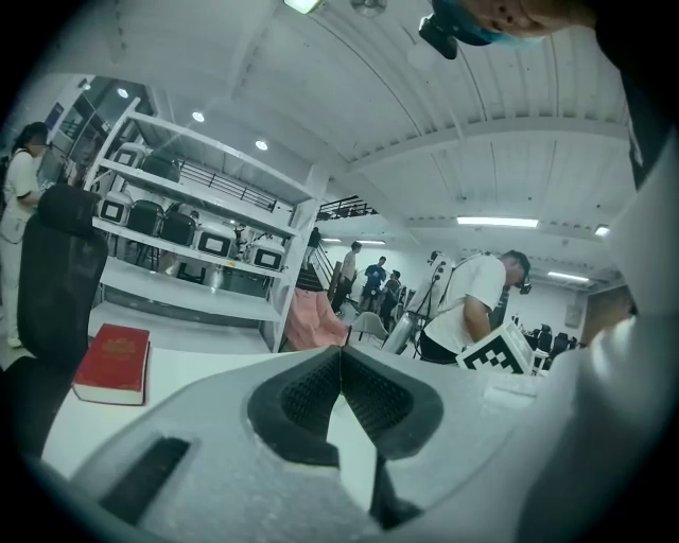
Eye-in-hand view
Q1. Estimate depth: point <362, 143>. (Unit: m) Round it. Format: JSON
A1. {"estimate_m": 1.9}

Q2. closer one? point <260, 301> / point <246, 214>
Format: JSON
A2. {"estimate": "point <246, 214>"}

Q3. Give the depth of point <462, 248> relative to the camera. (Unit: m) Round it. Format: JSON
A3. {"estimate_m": 4.1}

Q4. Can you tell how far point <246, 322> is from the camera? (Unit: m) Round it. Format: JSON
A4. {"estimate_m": 1.8}

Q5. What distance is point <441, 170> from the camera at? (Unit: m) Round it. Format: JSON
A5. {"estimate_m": 1.8}

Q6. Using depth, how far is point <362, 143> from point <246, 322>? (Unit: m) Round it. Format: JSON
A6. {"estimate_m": 2.8}

